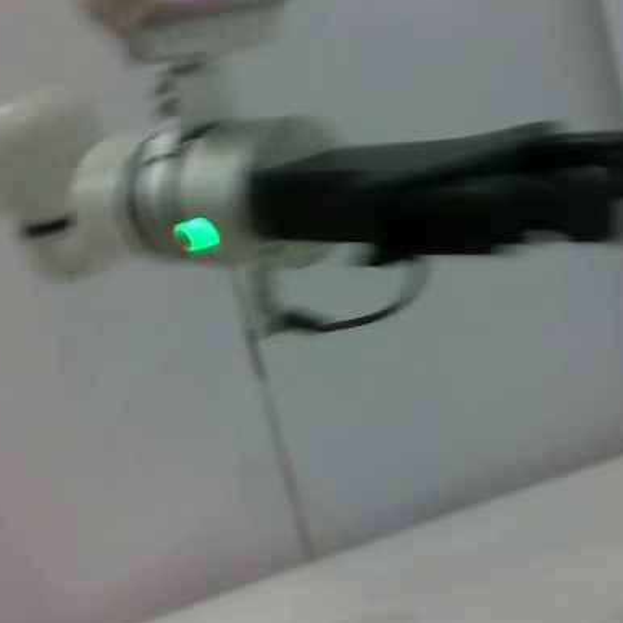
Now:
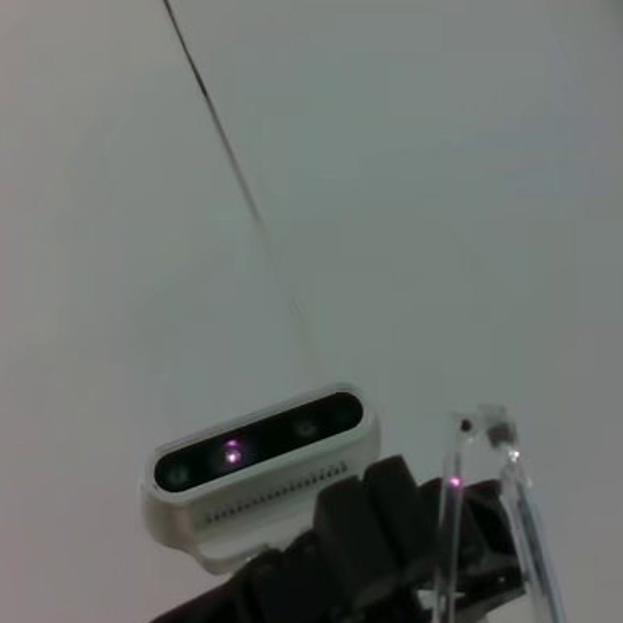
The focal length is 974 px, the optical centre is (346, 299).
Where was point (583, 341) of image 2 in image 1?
[417, 113]
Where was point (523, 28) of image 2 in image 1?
out of view
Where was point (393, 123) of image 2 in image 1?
out of view
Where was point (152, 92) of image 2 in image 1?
out of view
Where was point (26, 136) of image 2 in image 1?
out of view
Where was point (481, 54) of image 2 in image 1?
out of view
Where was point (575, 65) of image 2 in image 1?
out of view
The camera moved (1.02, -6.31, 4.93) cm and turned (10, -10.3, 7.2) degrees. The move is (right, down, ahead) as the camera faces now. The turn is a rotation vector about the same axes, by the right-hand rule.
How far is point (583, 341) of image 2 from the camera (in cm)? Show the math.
Same point in image 1: (417, 113)
Lens distortion: small
Without the rotation = (417, 113) rotated by (-10, 10.3, -7.2) degrees = (580, 264)
Parallax in y = 264 − 341 = -77 px
Pixels from centre = 264 − 299 = -35 px
Depth = (focal length × move down − pixels from centre × move ahead) ÷ parallax = (974 × (-6.31) − (-35) × 4.93) ÷ (-77) = (-6145.94 − (-172.55)) ÷ (-77) = -5973.39 ÷ (-77) = 77.6 cm
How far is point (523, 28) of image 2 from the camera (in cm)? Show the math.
Same point in image 1: out of view, so can't triangulate
Depth ≈ 79.7 cm
